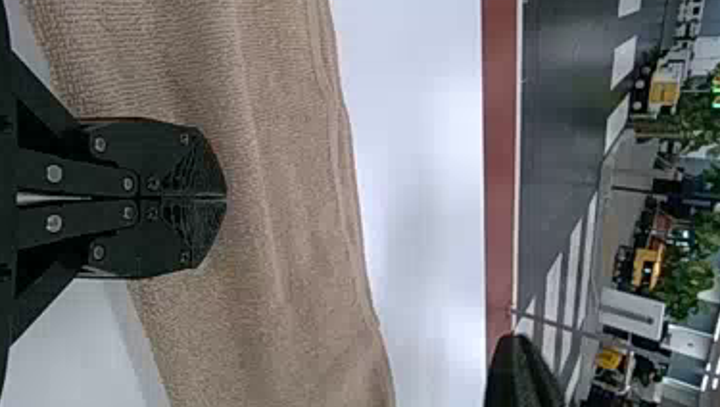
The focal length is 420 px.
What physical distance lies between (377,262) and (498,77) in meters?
2.507

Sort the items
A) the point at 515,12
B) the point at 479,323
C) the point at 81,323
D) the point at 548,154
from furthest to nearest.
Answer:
the point at 548,154 → the point at 515,12 → the point at 479,323 → the point at 81,323

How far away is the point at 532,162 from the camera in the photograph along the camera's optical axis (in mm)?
3386

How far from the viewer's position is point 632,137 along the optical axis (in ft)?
23.981

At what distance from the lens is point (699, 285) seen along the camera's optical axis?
8.772 m

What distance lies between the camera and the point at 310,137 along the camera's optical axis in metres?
0.276

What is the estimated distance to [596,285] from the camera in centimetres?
685.9

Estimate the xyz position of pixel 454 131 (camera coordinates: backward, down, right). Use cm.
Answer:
(-43.7, -7.6, 9.9)

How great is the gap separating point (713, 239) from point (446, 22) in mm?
12396

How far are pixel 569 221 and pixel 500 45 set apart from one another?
10.039 feet

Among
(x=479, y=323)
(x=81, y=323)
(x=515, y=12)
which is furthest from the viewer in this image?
(x=515, y=12)

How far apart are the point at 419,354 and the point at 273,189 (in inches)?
11.81

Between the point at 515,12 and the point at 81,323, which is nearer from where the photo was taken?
the point at 81,323

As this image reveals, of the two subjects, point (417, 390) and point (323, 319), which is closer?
point (323, 319)

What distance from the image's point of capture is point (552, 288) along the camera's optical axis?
15.220 feet

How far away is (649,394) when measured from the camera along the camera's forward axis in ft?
28.192

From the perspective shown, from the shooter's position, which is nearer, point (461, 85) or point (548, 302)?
point (461, 85)

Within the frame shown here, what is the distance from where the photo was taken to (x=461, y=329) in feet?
1.779

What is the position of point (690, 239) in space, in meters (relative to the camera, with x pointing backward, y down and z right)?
(-9.825, 0.856, 7.952)

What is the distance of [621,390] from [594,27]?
6.850 metres

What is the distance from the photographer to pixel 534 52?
9.949 feet

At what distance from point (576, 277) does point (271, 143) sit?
6.288 meters

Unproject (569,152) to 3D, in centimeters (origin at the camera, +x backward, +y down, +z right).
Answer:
(-434.2, -53.9, 221.1)
